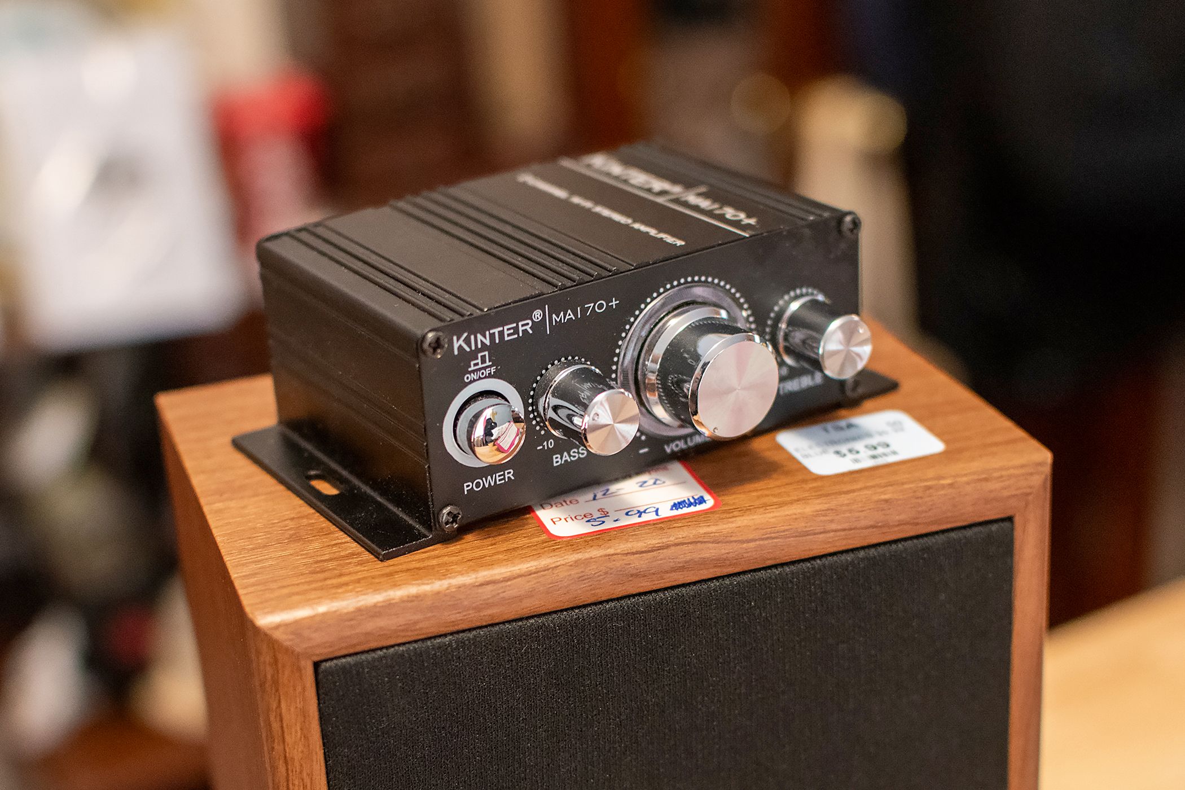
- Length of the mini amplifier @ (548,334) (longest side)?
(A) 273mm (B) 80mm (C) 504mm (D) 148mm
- (D)
